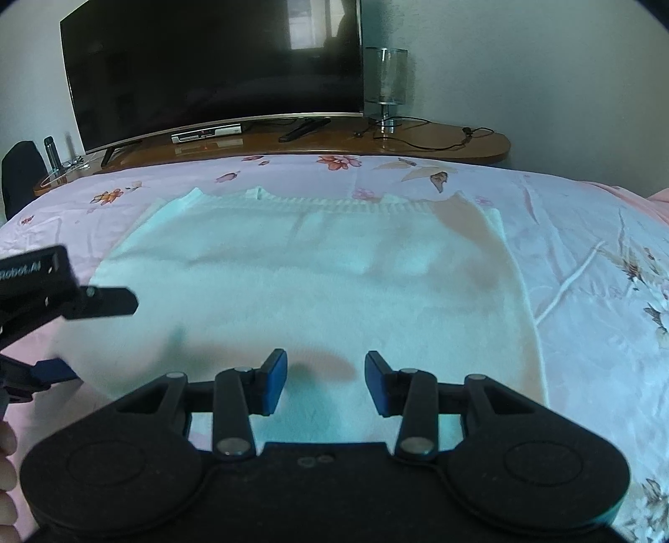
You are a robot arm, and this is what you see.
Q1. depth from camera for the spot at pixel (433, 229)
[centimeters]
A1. 28.4 centimeters.

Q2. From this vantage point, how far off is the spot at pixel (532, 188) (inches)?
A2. 15.1 inches.

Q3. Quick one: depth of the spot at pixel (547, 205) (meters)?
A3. 0.346 meters.

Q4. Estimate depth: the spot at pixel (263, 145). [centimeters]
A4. 82.4 centimeters.

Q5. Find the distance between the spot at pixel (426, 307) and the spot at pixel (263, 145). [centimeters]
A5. 77.8 centimeters.

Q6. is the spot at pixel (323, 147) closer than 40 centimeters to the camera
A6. Nope.

